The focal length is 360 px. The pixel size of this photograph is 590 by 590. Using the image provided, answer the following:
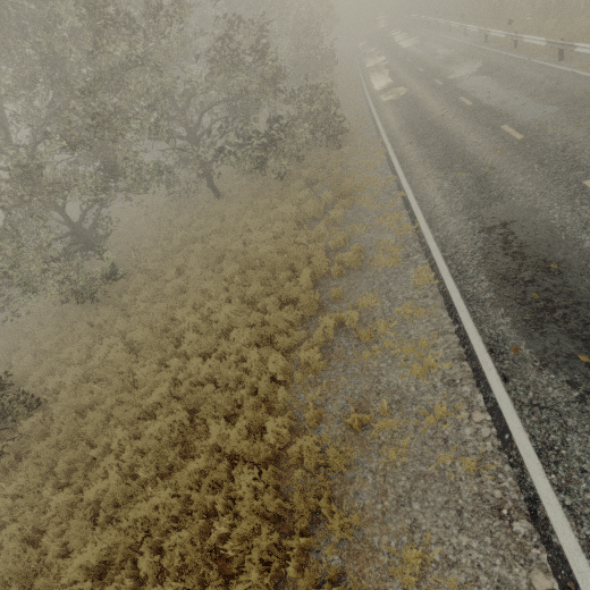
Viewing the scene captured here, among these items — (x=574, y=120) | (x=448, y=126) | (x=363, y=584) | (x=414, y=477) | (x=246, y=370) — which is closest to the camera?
(x=363, y=584)

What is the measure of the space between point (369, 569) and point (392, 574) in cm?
30

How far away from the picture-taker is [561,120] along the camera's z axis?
1109 centimetres

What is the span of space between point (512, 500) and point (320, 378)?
3735 millimetres

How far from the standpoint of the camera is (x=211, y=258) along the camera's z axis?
1350 cm

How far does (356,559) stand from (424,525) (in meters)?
1.01

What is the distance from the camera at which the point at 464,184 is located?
417 inches

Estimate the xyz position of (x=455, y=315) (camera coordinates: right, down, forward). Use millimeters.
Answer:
(3171, 409, 7206)

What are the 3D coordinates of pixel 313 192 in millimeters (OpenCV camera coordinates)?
(798, -4458, 15638)

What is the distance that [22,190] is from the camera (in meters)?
11.5

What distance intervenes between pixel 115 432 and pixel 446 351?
7.39 meters

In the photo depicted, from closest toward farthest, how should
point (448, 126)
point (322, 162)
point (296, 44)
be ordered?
point (448, 126)
point (322, 162)
point (296, 44)

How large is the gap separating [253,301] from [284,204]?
17.0ft

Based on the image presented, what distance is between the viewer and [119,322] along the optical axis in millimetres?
12513

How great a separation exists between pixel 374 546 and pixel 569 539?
88.3 inches

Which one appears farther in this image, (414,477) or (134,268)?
(134,268)

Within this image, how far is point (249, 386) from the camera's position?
8.15 meters

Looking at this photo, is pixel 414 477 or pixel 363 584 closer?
pixel 363 584

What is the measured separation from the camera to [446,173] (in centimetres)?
1158

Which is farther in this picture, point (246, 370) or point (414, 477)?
point (246, 370)

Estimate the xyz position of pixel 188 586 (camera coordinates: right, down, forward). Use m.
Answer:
(-1.58, 4.33, 5.49)

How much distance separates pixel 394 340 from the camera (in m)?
7.49

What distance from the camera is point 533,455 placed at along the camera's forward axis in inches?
191
